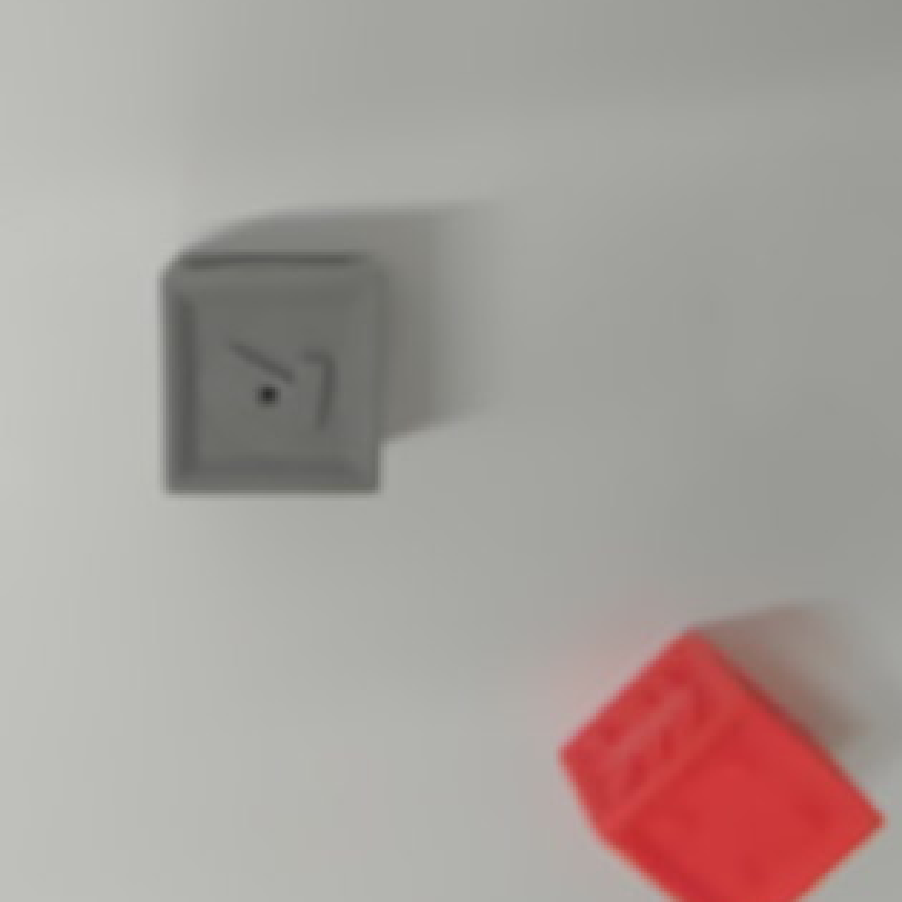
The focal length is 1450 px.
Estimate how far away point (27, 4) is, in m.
0.38
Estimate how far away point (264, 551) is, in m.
0.42
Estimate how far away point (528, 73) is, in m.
0.38
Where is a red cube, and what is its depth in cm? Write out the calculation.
Location: (697, 777)
Edges: (617, 697), (809, 889)
Span in pixels = √((809 - 617)² + (889 - 697)²) = 272 px
True span ≈ 7.3 cm
Distance = focal length · true span / span in pixels = 1450 · 7.3 / 272 = 38.9 cm
